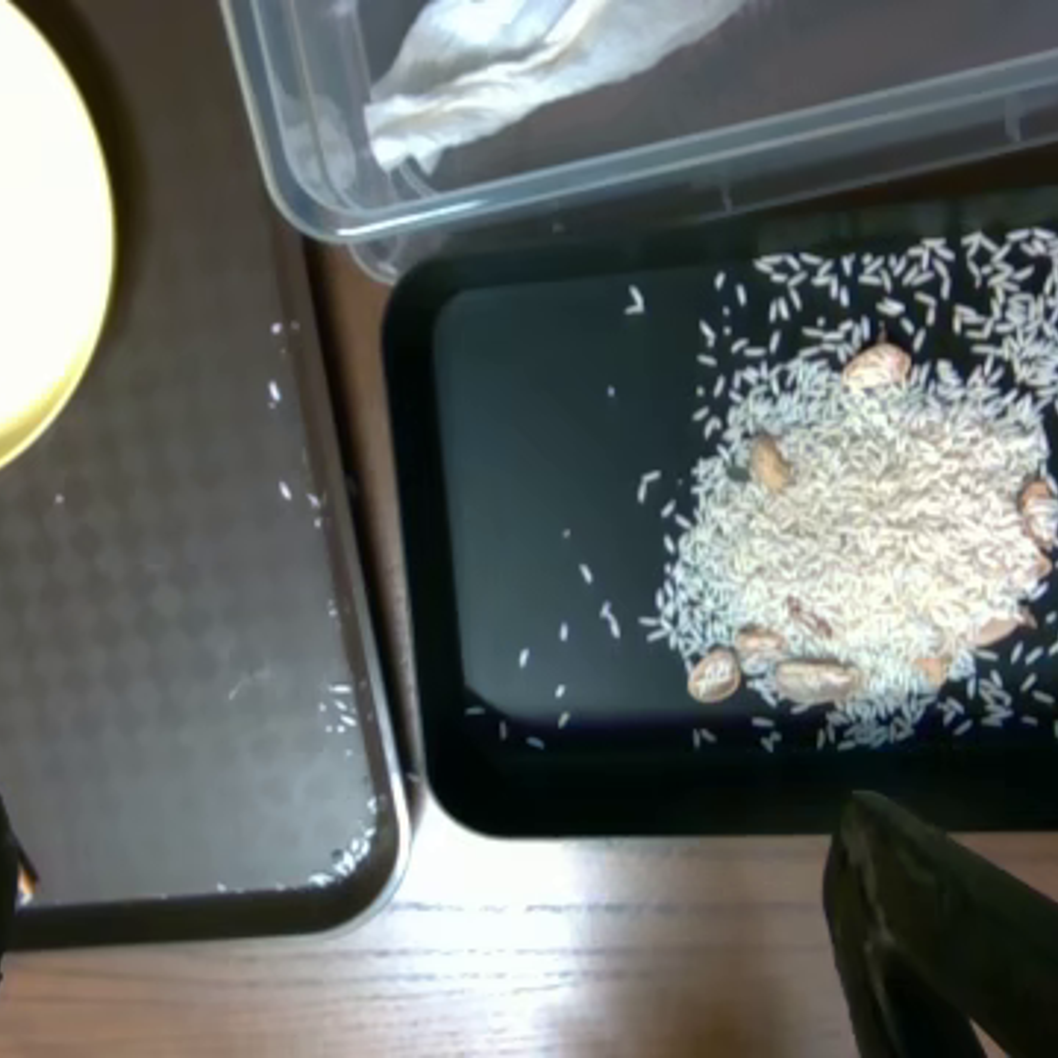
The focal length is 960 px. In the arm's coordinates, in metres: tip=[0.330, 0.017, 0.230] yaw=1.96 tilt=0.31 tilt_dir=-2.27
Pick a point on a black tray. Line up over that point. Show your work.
Black tray: pixel (518, 459)
Where the gripper would land: (517, 522)
Gap right in the image ≈ 0.000 m
Gap up in the image ≈ 0.022 m
Image right, in the arm's axes = (cos(yaw), sin(yaw)) = (cos(1.96), sin(1.96)) = (-0.379, 0.925)
Image up, in the arm's axes = (-sin(yaw), cos(yaw)) = (-0.925, -0.379)
Move = gap right · image right + gap up · image up = 0.000 · (-0.379, 0.925) + 0.022 · (-0.925, -0.379) = (-0.020, -0.008) m
Target = tip + move = (0.330, 0.017) + (-0.020, -0.008) = (0.310, 0.009) m
Distance to move = √((-0.020)² + (-0.008)²) = 0.022 m
Lined up to begin with (within 0.02 m)? 0.022 ≥ 0.02, so no
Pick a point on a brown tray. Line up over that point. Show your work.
Brown tray: pixel (119, 592)
Where the gripper would land: (517, 522)
Gap right in the image ≈ -0.148 m
Gap up in the image ≈ -0.030 m
Image right, in the arm's axes = (cos(yaw), sin(yaw)) = (cos(1.96), sin(1.96)) = (-0.379, 0.925)
Image up, in the arm's axes = (-sin(yaw), cos(yaw)) = (-0.925, -0.379)
Move = gap right · image right + gap up · image up = -0.148 · (-0.379, 0.925) + (-0.030) · (-0.925, -0.379) = (0.084, -0.126) m
Target = tip + move = (0.330, 0.017) + (0.084, -0.126) = (0.414, -0.109) m
Distance to move = √(0.084² + (-0.126)²) = 0.151 m
Lined up to begin with (within 0.02 m)? 0.151 ≥ 0.02, so no
